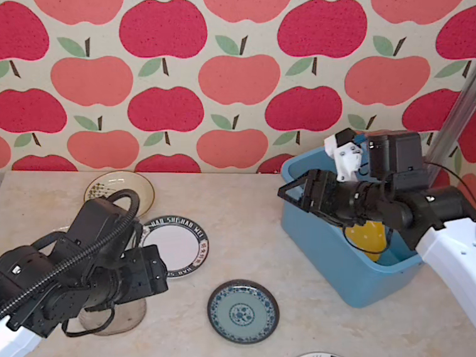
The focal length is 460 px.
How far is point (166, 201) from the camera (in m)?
1.184
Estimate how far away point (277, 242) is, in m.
1.098
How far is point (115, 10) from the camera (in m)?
0.944
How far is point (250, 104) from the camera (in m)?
1.106
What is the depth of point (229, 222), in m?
1.155
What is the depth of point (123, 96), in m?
1.089
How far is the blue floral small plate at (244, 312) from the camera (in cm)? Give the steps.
Edge pixels: (244, 279), (244, 345)
True size ≈ 14.6 cm
Size in pixels = 345 − 279 = 66 px
Distance = focal length × true size ÷ size in pixels = 460 × 14.6 ÷ 66 = 101.8 cm
